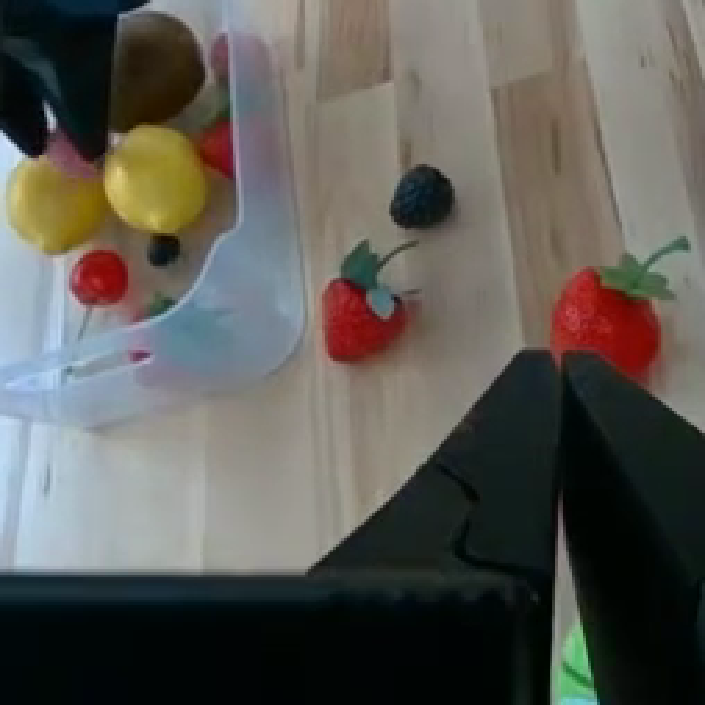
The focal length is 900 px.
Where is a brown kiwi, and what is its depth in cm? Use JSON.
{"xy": [159, 65], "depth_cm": 39.5}
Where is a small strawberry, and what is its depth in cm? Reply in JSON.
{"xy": [603, 320], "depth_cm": 29.2}
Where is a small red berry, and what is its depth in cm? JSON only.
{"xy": [98, 276], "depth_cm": 38.6}
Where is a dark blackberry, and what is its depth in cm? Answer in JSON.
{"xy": [423, 201], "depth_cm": 35.2}
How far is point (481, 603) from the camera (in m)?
0.03
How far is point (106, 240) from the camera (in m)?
0.41
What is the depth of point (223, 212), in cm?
39.6
